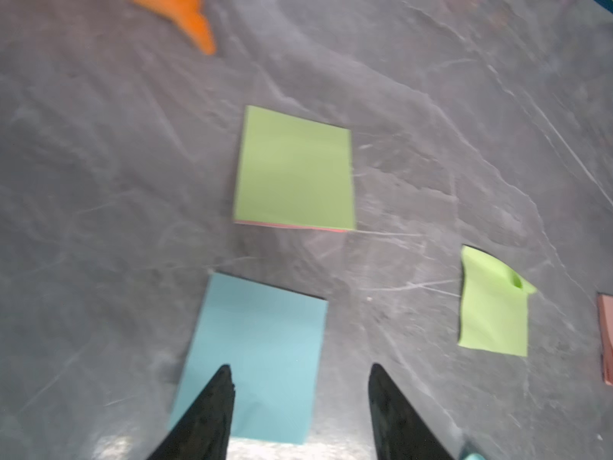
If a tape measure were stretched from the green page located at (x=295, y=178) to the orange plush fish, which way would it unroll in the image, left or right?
left
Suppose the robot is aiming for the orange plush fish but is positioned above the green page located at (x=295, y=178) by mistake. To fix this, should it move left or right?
left
